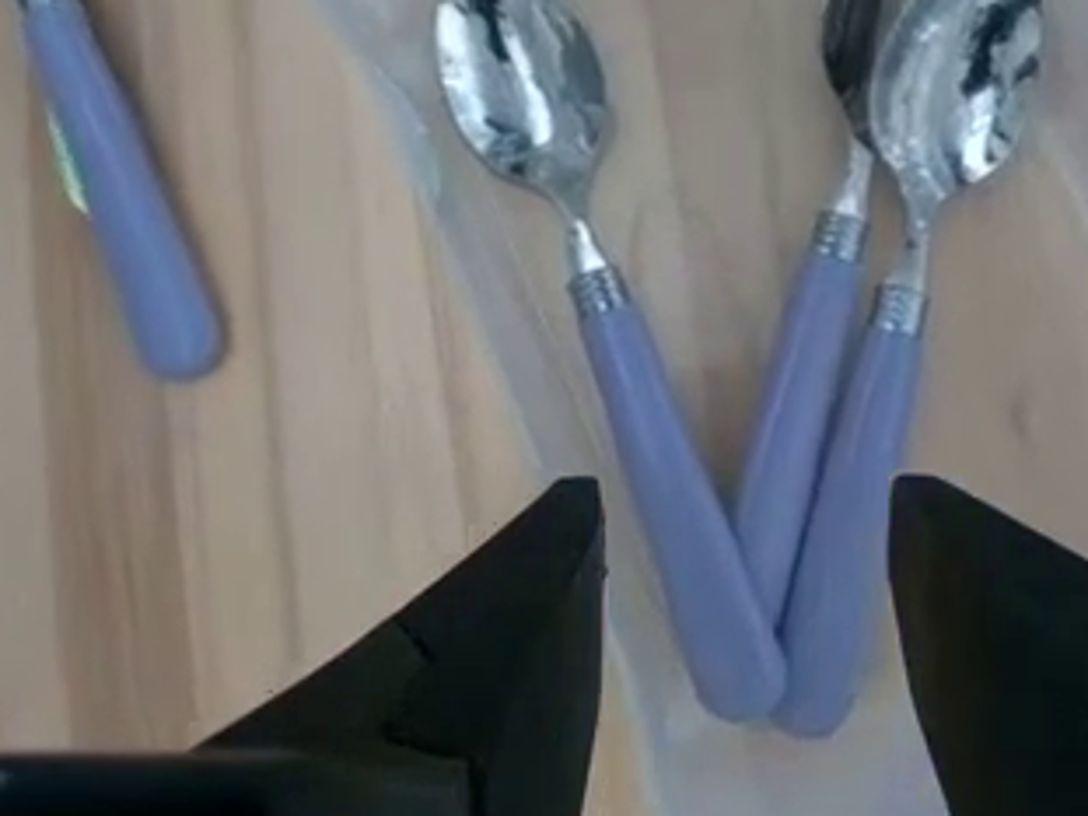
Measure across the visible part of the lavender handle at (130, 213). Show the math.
True span ≈ 8.7 cm
Opposite edges: (47, 4), (195, 375)
Span in the image = √((195 − 47)² + (375 − 4)²) = 399 px
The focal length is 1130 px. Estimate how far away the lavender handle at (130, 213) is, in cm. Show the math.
Distance from the camera = focal length × true span / span in the image = 1130 × 8.7 / 399 = 24.6 cm
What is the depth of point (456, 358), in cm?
24.8
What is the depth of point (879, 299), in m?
0.237
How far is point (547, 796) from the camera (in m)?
0.073
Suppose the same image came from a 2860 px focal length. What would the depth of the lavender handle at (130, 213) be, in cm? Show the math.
Distance from the camera = focal length × true span / span in the image = 2860 × 8.7 / 399 = 62.4 cm
